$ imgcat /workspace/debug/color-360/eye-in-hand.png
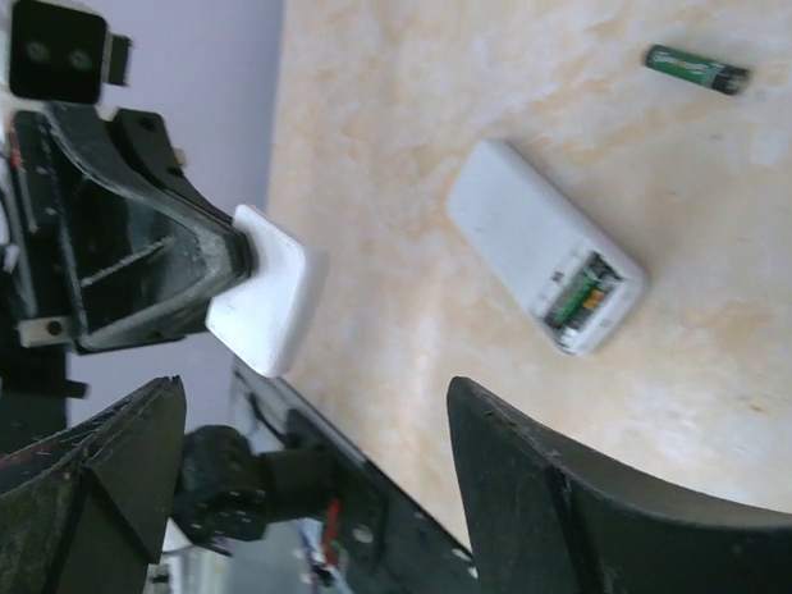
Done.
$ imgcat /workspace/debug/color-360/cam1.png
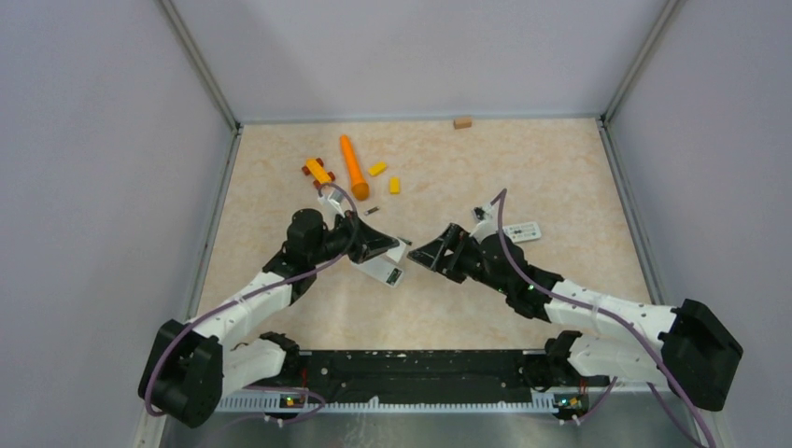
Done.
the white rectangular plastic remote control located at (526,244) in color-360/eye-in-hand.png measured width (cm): 5.3
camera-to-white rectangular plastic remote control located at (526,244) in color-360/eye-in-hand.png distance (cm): 28.6
